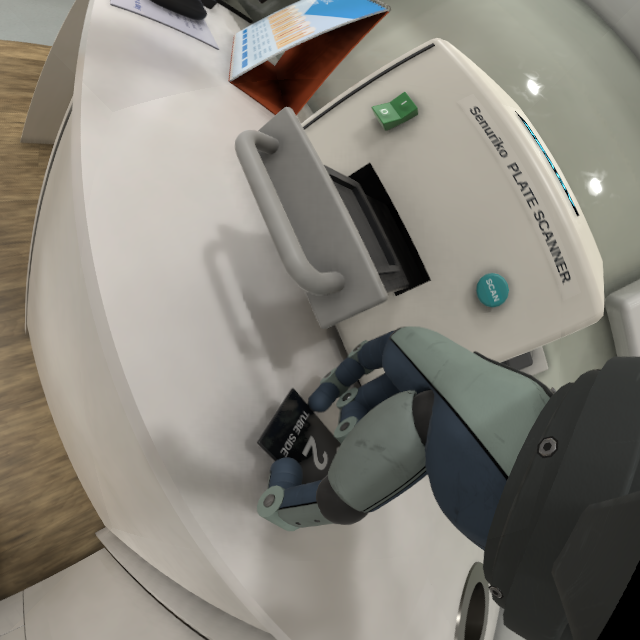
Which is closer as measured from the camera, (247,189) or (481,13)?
(247,189)

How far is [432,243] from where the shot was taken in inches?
7.53

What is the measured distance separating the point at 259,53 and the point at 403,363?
16.14 inches

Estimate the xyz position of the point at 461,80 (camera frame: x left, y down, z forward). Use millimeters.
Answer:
(-99, -167, 153)

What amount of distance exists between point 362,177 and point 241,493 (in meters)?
0.229

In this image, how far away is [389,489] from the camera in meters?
0.074

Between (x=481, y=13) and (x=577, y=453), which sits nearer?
(x=577, y=453)

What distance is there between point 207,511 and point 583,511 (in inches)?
5.47

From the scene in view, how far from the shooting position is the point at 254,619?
18.5 centimetres

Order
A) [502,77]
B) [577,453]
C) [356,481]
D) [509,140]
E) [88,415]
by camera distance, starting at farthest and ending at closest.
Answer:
[502,77] → [88,415] → [509,140] → [356,481] → [577,453]

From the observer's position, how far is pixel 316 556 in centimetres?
14.7

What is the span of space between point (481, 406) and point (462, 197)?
161mm

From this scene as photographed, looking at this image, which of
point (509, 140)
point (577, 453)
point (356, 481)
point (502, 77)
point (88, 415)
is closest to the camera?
point (577, 453)

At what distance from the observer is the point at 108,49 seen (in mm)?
144

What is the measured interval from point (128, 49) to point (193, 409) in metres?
0.315

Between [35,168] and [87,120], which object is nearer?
[87,120]

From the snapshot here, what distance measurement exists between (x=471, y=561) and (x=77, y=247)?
24.91 inches

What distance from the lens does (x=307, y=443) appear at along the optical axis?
0.466ft

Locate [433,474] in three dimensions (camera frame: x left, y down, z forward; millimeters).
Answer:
(-27, 37, 64)

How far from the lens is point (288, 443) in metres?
0.133

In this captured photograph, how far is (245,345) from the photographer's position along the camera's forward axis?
0.574ft

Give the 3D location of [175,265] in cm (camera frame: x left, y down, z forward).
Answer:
(7.9, -3.0, 15.4)

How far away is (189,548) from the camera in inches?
7.87
